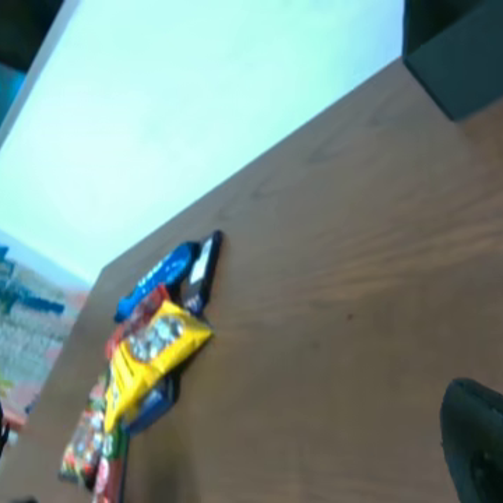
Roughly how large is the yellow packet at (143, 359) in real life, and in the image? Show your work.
Real size ≈ 13.5 cm
Opposite edges: (105, 396), (190, 315)
Apparent size = √((190 - 105)² + (396 - 315)²) = 117 px
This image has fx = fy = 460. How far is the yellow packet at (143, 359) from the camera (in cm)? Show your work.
Depth = focal length × real size / apparent size = 460 × 13.5 / 117 = 53.1 cm
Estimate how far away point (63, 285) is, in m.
1.207
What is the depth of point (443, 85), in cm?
37.3
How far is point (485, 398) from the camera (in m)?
0.082
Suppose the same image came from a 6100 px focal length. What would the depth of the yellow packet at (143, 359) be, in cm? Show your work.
Depth = focal length × real size / apparent size = 6100 × 13.5 / 117 = 703.8 cm
